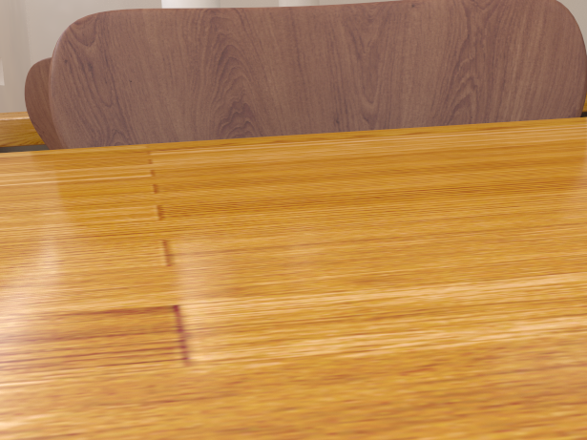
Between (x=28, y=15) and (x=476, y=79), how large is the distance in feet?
33.3

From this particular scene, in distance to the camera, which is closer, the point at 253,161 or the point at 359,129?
the point at 253,161

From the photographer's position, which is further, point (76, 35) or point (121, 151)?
point (76, 35)

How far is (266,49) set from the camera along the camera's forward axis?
61cm

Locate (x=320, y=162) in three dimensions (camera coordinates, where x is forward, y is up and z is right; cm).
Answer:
(29, 2, 1)

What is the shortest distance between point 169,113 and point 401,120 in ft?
0.56

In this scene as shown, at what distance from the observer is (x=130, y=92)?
586 millimetres

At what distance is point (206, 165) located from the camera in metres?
0.30

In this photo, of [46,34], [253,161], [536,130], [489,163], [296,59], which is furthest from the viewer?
[46,34]

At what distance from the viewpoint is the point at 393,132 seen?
17.3 inches

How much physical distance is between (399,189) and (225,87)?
413 millimetres

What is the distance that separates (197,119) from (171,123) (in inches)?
0.7

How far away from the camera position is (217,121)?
1.98 feet

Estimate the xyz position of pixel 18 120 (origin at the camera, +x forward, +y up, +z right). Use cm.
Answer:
(141, 17, -47)

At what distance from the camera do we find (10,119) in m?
1.41

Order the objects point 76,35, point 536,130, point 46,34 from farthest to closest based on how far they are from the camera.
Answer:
1. point 46,34
2. point 76,35
3. point 536,130

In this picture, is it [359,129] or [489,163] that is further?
[359,129]

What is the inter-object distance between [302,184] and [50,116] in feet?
3.37

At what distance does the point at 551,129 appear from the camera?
0.40m

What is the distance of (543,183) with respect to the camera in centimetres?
21

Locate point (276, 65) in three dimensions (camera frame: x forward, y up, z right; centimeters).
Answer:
(61, 11, -1)

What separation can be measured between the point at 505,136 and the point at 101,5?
1033 centimetres

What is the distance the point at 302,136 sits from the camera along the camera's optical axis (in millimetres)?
447
